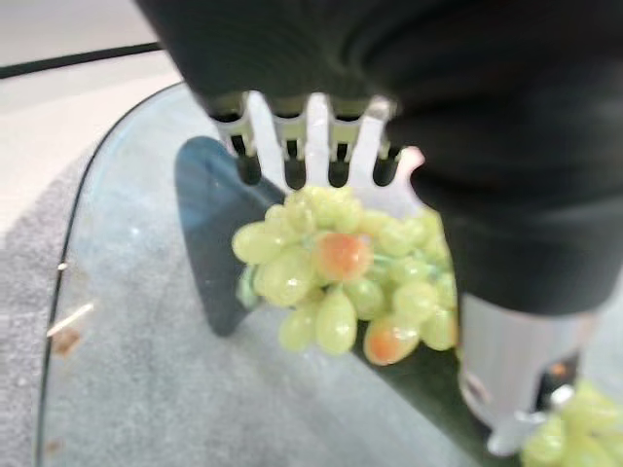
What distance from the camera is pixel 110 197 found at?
24.7cm

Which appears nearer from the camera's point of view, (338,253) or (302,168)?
(338,253)

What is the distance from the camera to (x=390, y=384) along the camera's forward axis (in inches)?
7.50

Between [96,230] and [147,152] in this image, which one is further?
[147,152]

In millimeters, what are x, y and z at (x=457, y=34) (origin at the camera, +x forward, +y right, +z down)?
(36, 17, -27)

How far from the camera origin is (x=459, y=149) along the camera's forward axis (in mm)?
44

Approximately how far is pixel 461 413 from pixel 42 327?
0.622 meters

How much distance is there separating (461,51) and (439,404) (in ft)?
0.598

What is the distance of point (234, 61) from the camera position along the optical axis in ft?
0.204

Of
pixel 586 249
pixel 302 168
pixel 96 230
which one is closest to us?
pixel 586 249

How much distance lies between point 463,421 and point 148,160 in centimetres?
31.3

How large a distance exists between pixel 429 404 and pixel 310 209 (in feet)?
0.433

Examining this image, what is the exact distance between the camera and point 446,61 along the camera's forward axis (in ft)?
0.126

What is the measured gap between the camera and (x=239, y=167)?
0.148 metres

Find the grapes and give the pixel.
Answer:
[341, 282]

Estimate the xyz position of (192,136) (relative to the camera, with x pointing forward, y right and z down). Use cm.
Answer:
(29.6, -12.3, -11.5)

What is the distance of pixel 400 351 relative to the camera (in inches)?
5.43

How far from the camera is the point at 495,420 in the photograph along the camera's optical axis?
6.0 centimetres
